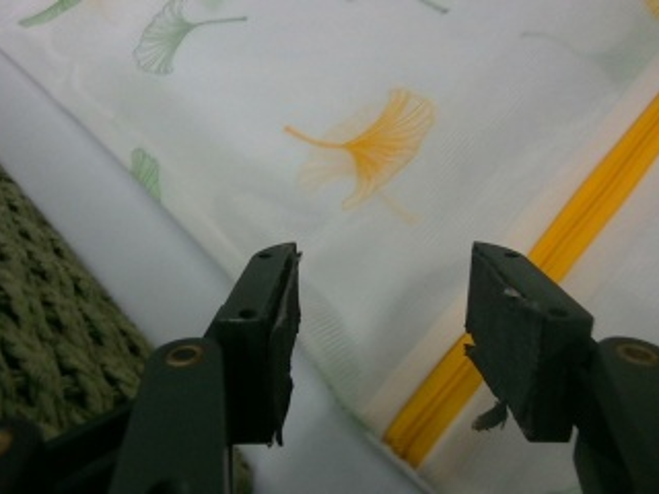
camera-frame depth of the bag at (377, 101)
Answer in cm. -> approximately 17.7 cm
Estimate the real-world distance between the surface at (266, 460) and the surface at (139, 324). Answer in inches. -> approximately 2.7 in
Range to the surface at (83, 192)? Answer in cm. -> approximately 20.4 cm
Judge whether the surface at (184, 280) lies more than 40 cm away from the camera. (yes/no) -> no
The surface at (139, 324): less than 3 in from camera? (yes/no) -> no
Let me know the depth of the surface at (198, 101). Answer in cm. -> approximately 20.8 cm
